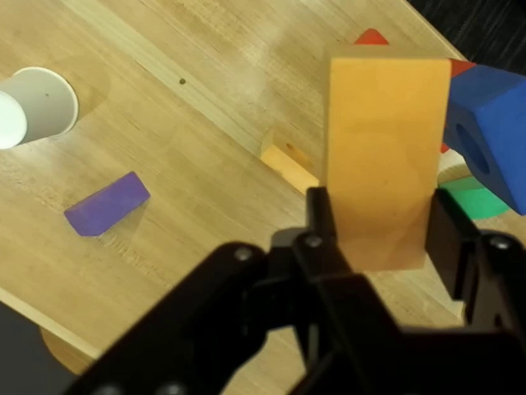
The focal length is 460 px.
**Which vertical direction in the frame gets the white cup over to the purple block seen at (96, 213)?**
down

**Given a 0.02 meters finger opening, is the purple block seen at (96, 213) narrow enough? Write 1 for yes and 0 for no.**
0

